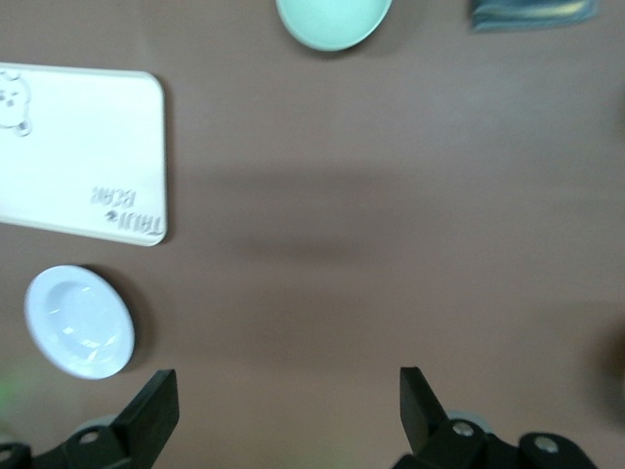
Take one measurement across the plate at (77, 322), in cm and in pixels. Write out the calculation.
Actual span ≈ 22.4 cm
Opposite edges: (35, 278), (124, 367)
Span in the image = sqrt((124 - 35)^2 + (367 - 278)^2) = 126 px
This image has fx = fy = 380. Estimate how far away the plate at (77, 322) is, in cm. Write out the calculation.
Depth = focal length * actual span / span in the image = 380 * 22.4 / 126 = 67.6 cm
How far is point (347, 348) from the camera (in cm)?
59.2
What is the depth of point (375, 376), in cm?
59.3
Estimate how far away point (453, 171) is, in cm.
49.0
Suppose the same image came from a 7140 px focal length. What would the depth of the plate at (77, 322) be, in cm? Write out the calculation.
Depth = focal length * actual span / span in the image = 7140 * 22.4 / 126 = 1269.3 cm
